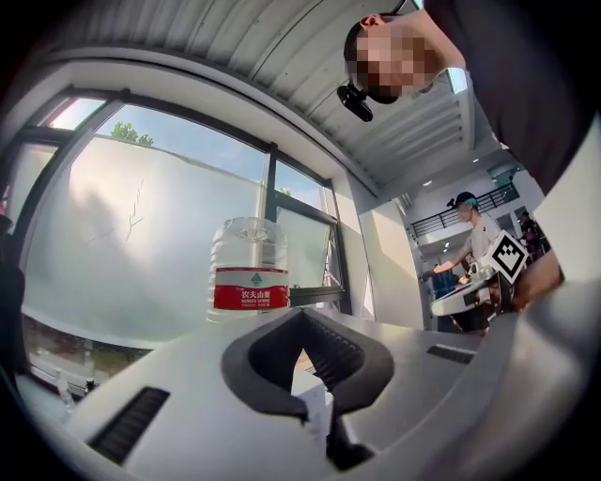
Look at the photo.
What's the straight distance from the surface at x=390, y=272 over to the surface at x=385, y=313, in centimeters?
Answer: 36.1 centimetres
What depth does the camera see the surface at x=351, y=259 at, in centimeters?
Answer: 143.0 centimetres
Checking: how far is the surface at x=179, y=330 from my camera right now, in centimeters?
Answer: 52.5 centimetres
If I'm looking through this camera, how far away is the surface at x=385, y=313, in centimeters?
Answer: 104.9 centimetres
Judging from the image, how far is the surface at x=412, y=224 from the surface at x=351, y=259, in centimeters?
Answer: 686.8 centimetres
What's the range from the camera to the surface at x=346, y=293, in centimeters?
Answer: 135.5 centimetres
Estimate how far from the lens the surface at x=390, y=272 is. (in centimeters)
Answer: 110.2 centimetres
